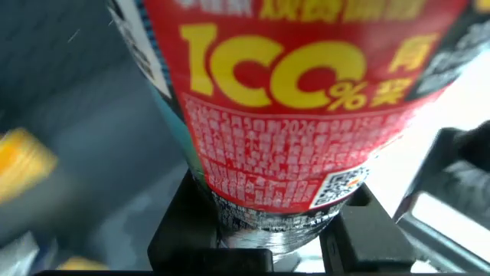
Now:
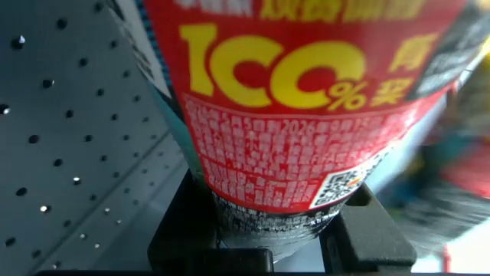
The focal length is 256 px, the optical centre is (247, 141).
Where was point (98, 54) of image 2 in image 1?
out of view
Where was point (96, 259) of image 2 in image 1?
[119, 95]
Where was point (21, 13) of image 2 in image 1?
out of view
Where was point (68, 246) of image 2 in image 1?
[107, 77]
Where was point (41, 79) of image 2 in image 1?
out of view
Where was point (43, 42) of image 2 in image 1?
out of view
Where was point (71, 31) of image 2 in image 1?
out of view
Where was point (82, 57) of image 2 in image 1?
out of view
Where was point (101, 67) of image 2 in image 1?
out of view
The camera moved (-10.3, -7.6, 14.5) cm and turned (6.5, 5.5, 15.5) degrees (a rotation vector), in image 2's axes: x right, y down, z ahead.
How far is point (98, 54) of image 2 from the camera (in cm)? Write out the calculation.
In image 1: out of view, so can't triangulate
Depth by eye ≈ 17.8 cm
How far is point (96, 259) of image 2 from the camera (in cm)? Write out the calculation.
In image 1: (119, 95)
Lens distortion: small
Without the rotation = (119, 95) rotated by (-6.5, -5.5, -15.5) degrees = (84, 163)
Parallax in y = 163 − 259 = -96 px
Pixels from centre = 163 − 141 = 22 px
Depth = (focal length × move down − pixels from centre × move ahead) ÷ parallax = (256 × (-7.6) − 22 × 14.5) ÷ (-96) = (-1945.6 − 319) ÷ (-96) = -2264.6 ÷ (-96) = 23.6 cm
